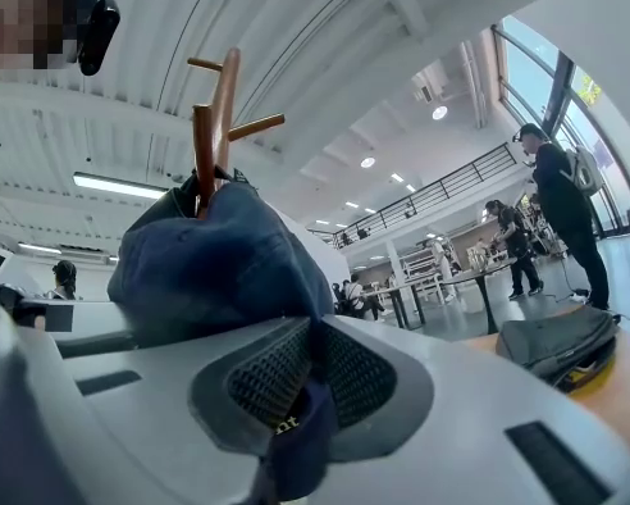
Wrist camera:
point [474, 194] depth value: 4.67m
distance point [474, 194] to the pole at [206, 153]: 6.83m
which nearer point [374, 55] or the pole at [206, 153]: the pole at [206, 153]
estimated 3D distance, point [374, 55] to point [400, 181]: 5.77m
point [249, 149] camera depth: 1.80m
camera range to point [204, 90]: 1.14m
